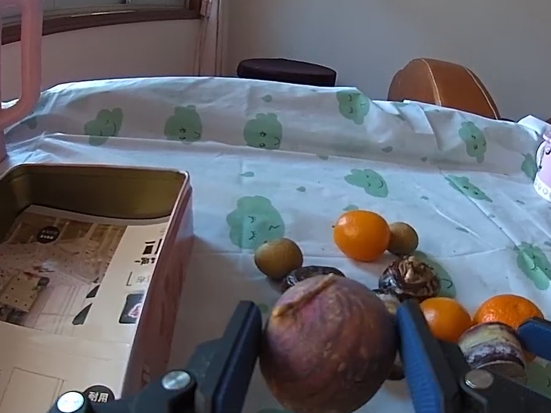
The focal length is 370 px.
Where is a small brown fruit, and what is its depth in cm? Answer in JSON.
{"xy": [276, 257], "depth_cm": 21.6}
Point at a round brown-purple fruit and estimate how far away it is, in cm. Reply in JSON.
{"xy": [330, 341], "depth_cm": 10.0}
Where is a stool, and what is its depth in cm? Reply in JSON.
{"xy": [279, 70], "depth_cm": 193.2}
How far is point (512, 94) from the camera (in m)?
2.347
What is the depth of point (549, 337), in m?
0.138
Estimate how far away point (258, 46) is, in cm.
234.0
